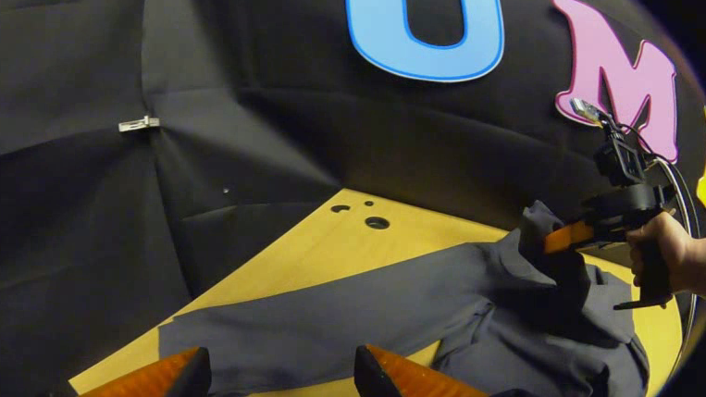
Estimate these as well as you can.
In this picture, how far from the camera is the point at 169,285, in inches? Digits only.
24.6
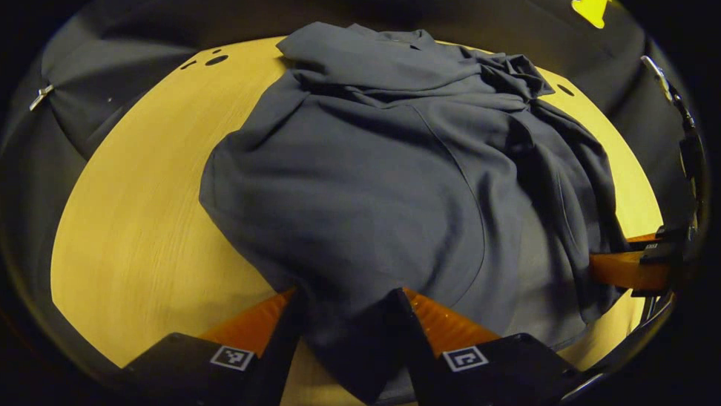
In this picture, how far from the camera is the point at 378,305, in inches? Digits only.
5.2
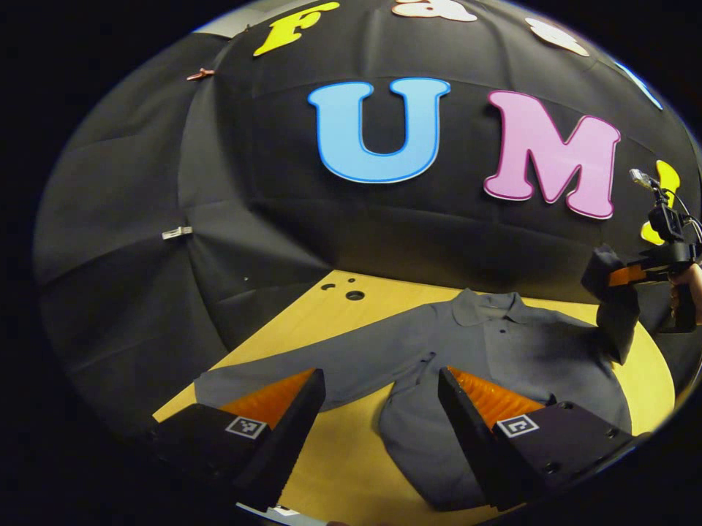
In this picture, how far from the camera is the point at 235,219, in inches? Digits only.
27.7
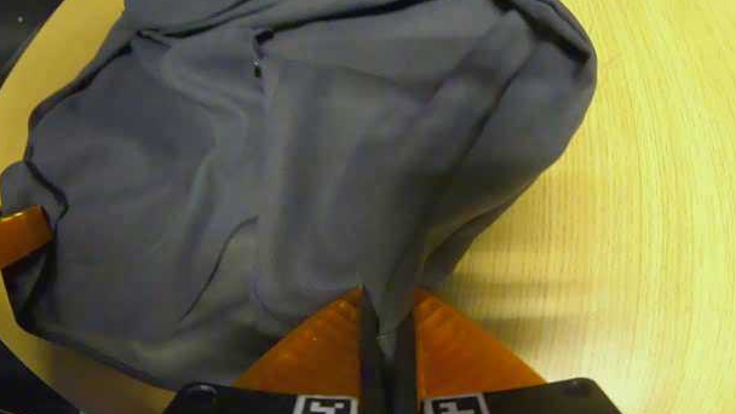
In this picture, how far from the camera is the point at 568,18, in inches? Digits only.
7.5
